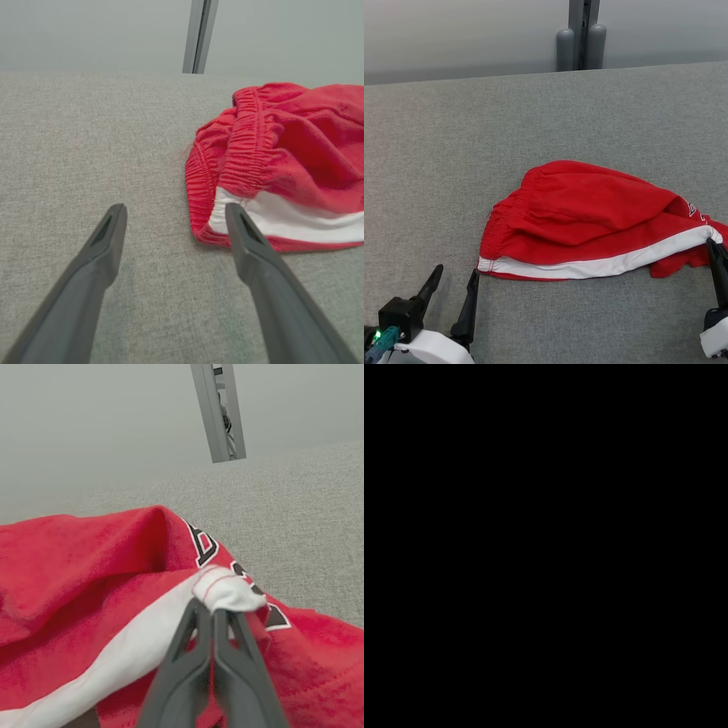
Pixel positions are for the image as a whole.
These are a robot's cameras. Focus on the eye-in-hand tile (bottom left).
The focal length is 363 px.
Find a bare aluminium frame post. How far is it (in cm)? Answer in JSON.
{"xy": [207, 367], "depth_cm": 60.3}
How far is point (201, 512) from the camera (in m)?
0.293
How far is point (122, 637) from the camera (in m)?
0.128
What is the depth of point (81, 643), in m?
0.164
